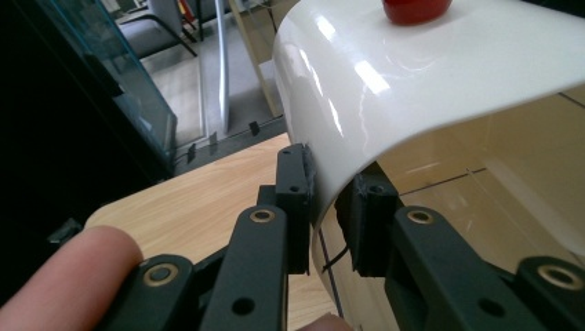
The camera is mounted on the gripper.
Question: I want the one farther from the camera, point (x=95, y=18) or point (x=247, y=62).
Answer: Point (x=247, y=62)

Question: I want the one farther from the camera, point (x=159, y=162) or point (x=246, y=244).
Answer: Point (x=159, y=162)

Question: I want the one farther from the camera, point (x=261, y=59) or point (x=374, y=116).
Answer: Point (x=261, y=59)

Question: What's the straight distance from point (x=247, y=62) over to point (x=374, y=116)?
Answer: 2.42 m

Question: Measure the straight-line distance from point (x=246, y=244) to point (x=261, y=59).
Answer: 1.64 m

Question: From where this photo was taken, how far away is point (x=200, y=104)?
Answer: 2.07 m

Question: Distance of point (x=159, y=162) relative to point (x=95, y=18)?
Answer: 0.68 m

